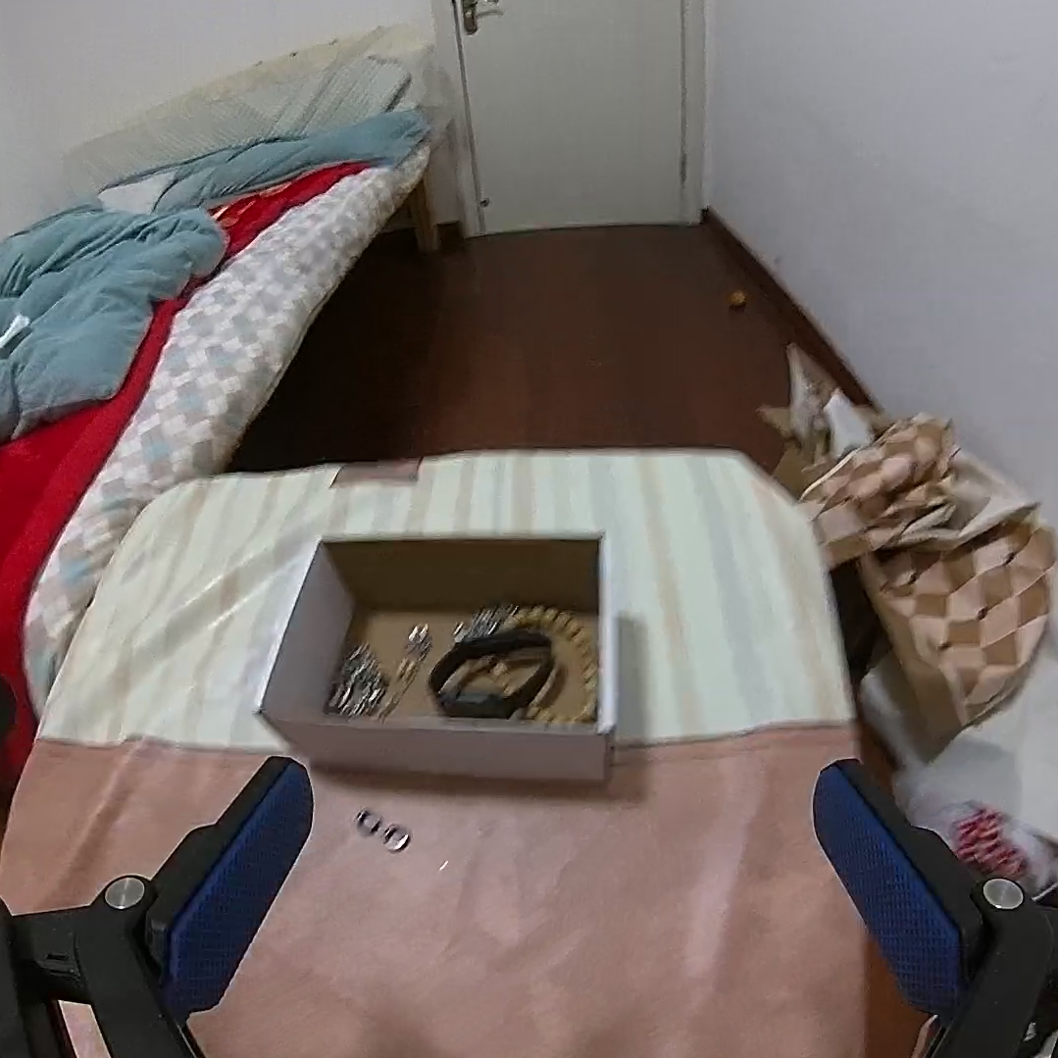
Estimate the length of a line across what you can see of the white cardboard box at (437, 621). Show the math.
Physical span: about 13.5 cm
Edge pixels: (436, 774), (439, 537)
Span in the image = sqrt((439 - 436)^2 + (774 - 537)^2) = 237 px
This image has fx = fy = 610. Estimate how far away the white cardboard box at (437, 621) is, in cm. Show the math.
Distance from the camera = focal length * physical span / span in the image = 610 * 13.5 / 237 = 34.7 cm
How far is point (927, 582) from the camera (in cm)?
69.2
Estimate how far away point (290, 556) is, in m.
0.43
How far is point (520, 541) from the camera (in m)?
0.34
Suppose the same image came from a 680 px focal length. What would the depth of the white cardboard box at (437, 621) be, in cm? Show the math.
Distance from the camera = focal length * physical span / span in the image = 680 * 13.5 / 237 = 38.7 cm
